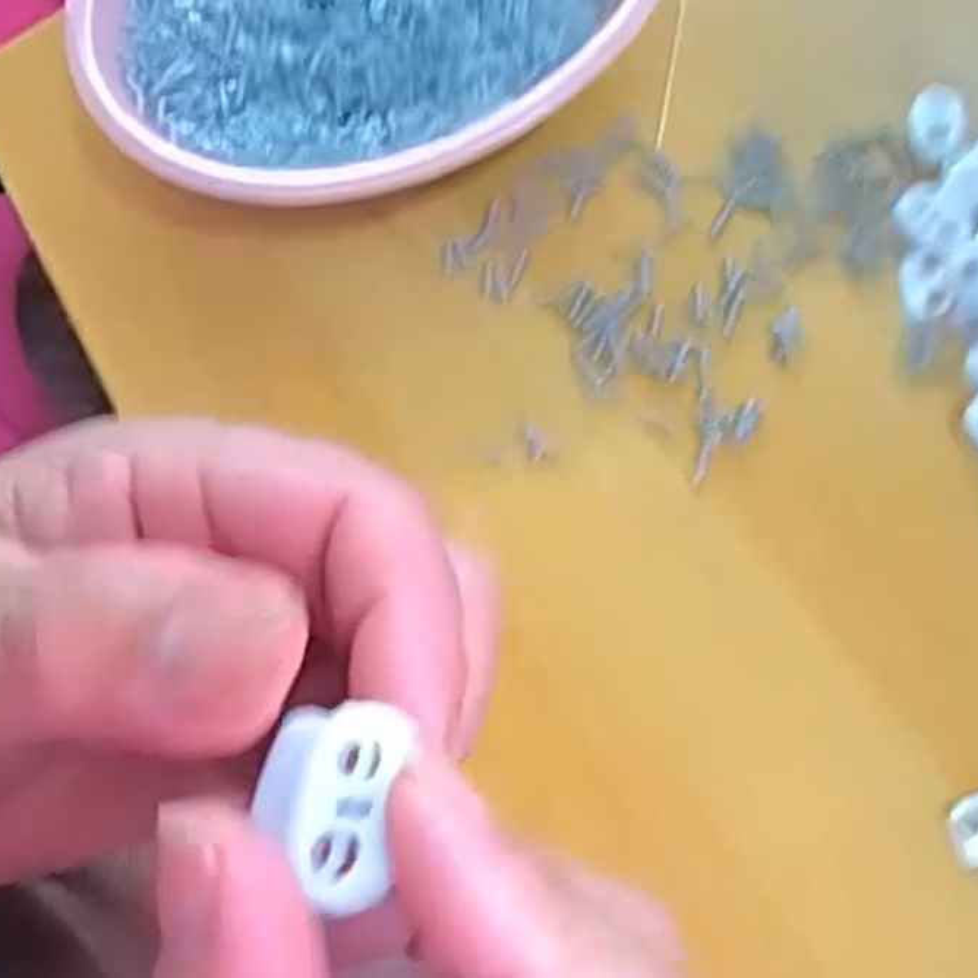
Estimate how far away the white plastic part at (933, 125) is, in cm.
29.1
